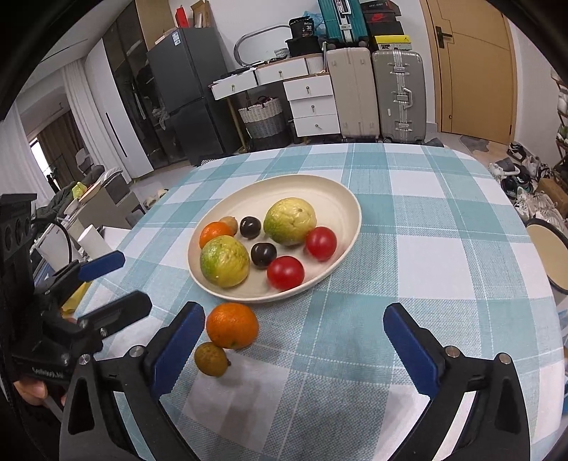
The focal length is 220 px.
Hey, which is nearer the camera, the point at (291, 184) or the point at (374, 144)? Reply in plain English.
The point at (291, 184), it seems.
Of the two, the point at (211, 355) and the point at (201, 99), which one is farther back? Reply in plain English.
The point at (201, 99) is the farther one.
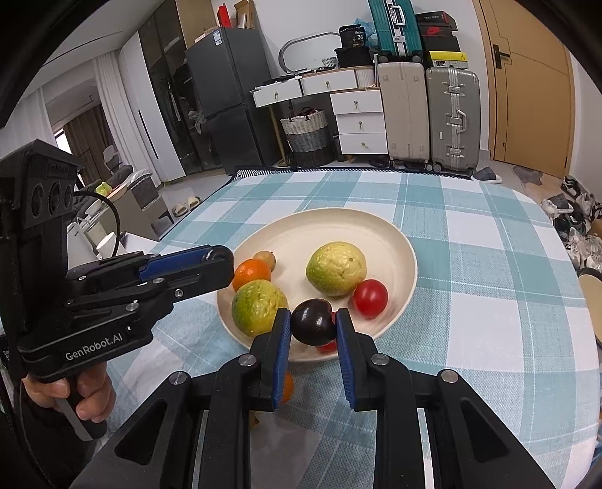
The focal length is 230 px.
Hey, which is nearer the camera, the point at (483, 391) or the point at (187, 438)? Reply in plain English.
The point at (187, 438), it seems.
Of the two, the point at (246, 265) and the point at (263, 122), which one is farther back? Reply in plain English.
The point at (263, 122) is the farther one.
